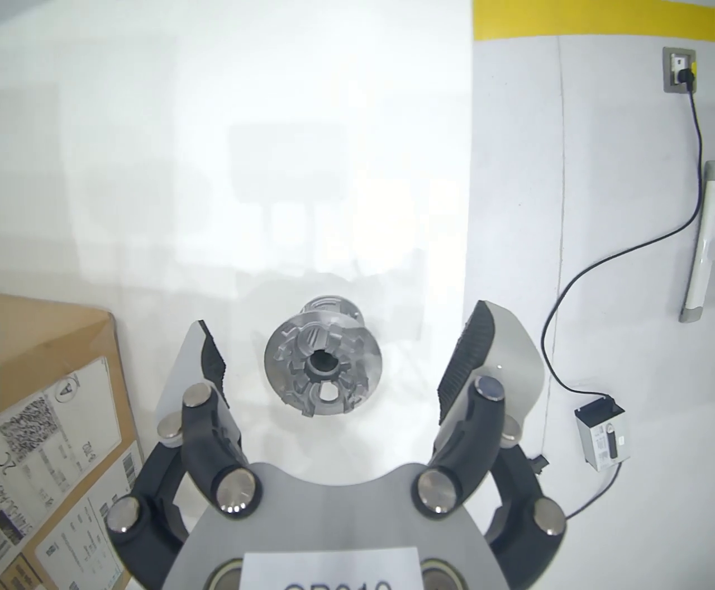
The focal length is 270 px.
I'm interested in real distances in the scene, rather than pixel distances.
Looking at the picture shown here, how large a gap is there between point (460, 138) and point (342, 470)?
25.0cm

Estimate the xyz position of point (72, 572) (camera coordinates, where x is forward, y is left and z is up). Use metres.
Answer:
(0.152, 0.177, -0.175)

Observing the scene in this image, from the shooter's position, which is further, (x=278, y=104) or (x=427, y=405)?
(x=427, y=405)

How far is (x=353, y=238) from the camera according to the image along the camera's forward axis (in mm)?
163

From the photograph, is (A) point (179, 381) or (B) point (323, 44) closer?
(A) point (179, 381)

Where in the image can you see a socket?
[675,67]

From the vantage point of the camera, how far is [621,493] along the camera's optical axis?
96.2 cm

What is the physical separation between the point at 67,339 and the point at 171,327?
0.054 m

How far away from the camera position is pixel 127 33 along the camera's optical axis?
0.420 ft

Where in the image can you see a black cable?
(611, 258)

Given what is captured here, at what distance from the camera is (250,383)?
0.198m

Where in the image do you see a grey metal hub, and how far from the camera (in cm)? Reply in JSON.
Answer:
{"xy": [323, 364], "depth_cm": 12.5}

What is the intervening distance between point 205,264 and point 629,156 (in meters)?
1.020

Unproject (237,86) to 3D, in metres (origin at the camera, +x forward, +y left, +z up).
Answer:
(0.138, 0.058, 0.114)

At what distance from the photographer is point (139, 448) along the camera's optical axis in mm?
223

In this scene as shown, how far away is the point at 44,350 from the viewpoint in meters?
0.137

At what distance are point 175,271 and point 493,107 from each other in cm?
77.5

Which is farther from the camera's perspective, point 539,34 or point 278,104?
point 539,34

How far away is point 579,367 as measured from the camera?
787 millimetres

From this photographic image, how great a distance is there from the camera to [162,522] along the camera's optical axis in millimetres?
69
